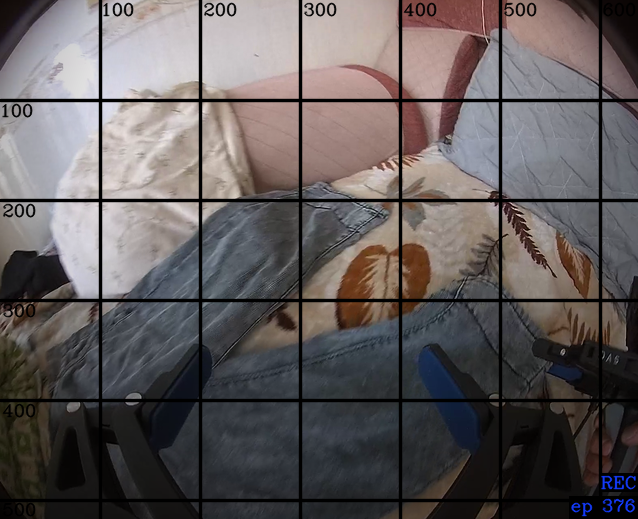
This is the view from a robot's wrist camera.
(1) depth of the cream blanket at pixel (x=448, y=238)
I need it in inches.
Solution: 12.4 inches
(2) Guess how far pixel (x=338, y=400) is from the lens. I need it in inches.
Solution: 7.5 inches
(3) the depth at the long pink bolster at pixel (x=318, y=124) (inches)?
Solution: 16.5 inches
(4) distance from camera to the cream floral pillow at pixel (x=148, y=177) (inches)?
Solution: 11.1 inches
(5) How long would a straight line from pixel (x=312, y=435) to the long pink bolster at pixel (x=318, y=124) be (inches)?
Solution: 18.5 inches
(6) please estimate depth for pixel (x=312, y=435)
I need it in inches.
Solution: 6.7 inches
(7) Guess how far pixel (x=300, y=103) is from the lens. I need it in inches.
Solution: 15.9 inches
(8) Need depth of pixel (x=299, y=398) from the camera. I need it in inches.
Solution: 7.7 inches
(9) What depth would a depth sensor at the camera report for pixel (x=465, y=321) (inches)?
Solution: 7.9 inches
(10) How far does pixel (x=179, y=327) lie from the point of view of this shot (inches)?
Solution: 9.0 inches
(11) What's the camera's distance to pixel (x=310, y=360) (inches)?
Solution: 8.6 inches
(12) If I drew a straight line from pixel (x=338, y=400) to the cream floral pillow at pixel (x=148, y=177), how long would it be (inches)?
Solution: 14.5 inches
